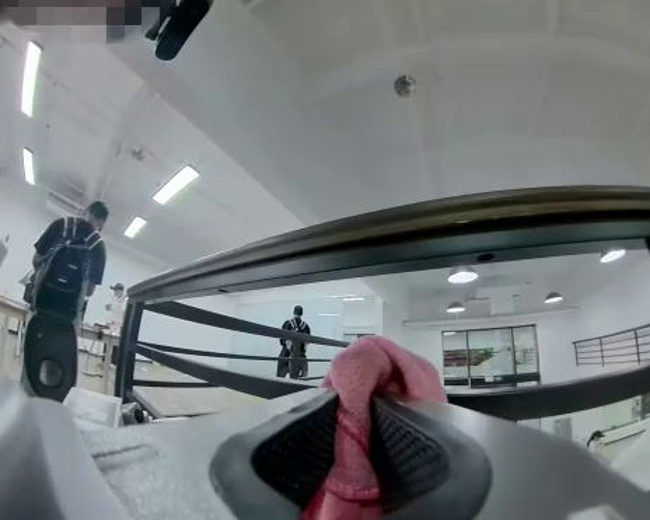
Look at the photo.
Please determine how far apart the point at 213,217 and the point at 317,230 are. In metres, please. Just the number.

4.21

Which is nearer to the camera, would you say: the point at 213,217 or the point at 448,325?

point at 213,217

Tell me if the point at 547,362 is farther away than the point at 266,330.

Yes.

Can you tell if the point at 408,344 is closer to the camera than the point at 317,230?

No.

How far does the point at 384,331 sit from the point at 547,362? In metres, please. Just the number.

5.43

Using depth, how far is the point at 408,344 from the point at 448,325? In metres, please. Just the number.

1.47

Say the depth of the point at 384,331. In metres, please. Just the number.

4.41

